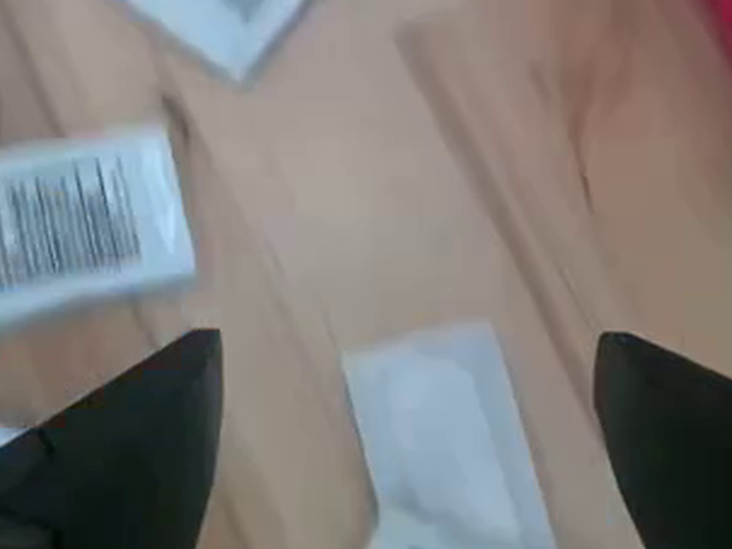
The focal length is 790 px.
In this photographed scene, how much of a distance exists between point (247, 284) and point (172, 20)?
2.36 inches

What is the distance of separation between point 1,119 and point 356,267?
81mm

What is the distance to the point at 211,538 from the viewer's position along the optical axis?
158mm

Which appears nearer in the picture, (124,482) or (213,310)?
(124,482)

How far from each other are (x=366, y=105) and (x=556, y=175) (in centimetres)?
4.7

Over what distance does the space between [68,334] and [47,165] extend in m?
0.035

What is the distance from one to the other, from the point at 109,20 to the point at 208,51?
0.023 m

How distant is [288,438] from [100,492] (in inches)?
3.85

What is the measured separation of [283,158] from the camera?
16.9 centimetres

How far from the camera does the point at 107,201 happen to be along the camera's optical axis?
6.25 inches

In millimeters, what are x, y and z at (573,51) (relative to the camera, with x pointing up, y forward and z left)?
(53, 185, -49)

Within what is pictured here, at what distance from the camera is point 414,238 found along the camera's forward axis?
0.565 feet

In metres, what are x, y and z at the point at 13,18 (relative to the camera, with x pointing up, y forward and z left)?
(0.055, 0.162, 0.076)

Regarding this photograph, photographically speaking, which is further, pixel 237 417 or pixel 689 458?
pixel 237 417

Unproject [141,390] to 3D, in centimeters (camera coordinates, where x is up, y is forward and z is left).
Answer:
(-1.2, 8.5, 2.4)

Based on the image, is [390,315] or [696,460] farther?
[390,315]

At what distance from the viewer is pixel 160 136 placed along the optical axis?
163mm

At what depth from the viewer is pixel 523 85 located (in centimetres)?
18.1

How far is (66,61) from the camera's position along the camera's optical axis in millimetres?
163

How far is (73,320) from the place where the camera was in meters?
0.157

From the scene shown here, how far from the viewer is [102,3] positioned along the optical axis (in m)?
0.166
